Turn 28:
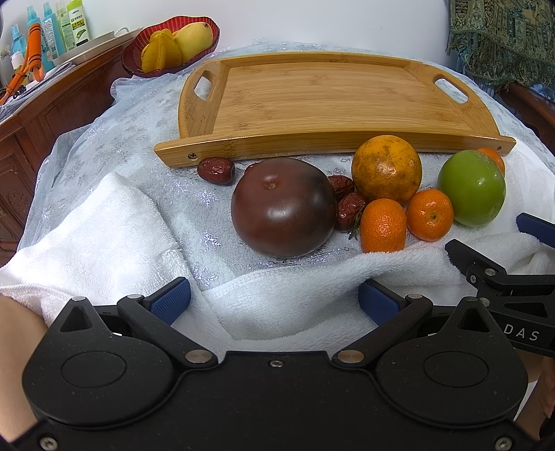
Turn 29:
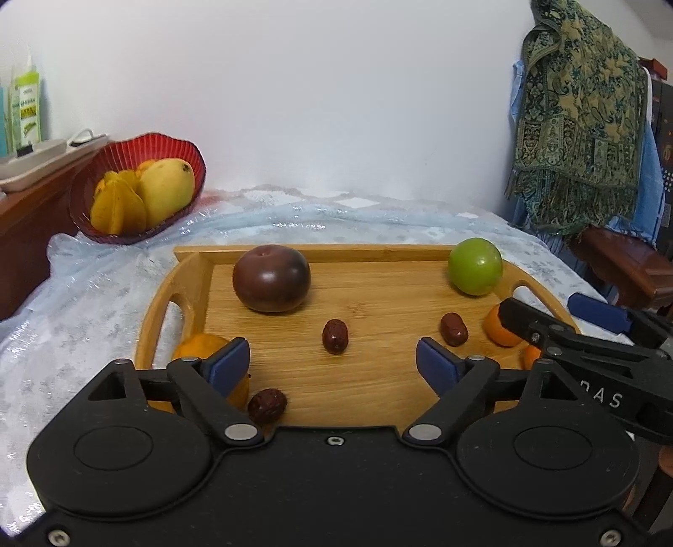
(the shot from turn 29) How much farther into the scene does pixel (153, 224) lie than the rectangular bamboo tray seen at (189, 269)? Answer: Approximately 3.6 inches
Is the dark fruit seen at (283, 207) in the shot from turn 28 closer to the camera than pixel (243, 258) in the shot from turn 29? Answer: Yes
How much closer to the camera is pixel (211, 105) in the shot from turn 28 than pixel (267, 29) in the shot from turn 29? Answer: 8.3 inches
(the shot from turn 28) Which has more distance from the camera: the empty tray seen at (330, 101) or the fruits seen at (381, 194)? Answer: The empty tray
